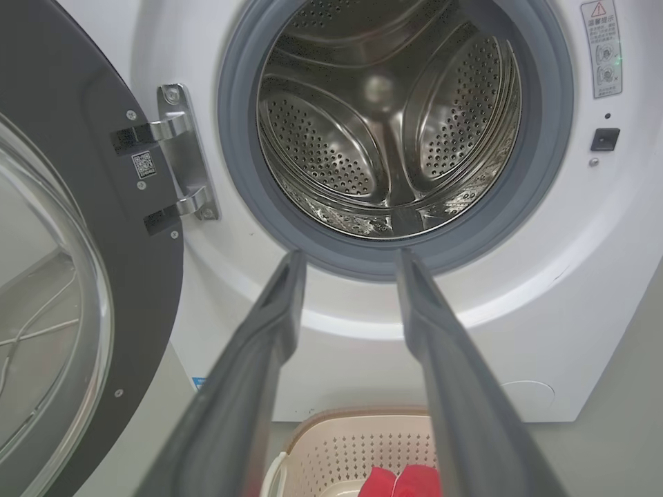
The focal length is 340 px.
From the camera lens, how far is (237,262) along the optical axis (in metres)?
0.43

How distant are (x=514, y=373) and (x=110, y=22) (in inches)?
23.91

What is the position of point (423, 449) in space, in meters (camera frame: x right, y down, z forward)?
(0.130, 0.288, 0.482)

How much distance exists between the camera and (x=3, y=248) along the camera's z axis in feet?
0.80

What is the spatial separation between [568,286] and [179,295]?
0.43 m

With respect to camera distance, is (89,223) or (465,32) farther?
(465,32)

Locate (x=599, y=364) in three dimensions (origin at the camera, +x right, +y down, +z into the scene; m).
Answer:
(0.376, 0.165, 0.448)

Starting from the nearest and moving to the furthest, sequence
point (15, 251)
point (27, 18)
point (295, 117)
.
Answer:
1. point (27, 18)
2. point (15, 251)
3. point (295, 117)

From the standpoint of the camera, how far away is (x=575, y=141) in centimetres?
30.9

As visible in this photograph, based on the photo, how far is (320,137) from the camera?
73.1 cm

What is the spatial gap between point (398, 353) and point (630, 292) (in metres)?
0.29

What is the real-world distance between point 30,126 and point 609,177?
49.3cm

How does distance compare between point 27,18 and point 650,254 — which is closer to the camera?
point 27,18

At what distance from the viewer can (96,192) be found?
274mm

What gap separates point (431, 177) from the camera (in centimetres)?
75.4

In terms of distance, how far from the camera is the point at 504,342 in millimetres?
437

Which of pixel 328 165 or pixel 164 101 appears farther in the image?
pixel 328 165

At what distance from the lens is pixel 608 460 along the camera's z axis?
19.44 inches

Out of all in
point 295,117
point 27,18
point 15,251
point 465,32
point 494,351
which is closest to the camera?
point 27,18

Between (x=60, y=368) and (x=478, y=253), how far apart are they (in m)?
0.41

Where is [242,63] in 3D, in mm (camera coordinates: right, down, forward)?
(-82, -168, 309)

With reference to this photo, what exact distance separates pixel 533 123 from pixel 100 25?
0.40m

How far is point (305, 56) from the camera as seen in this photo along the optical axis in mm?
632
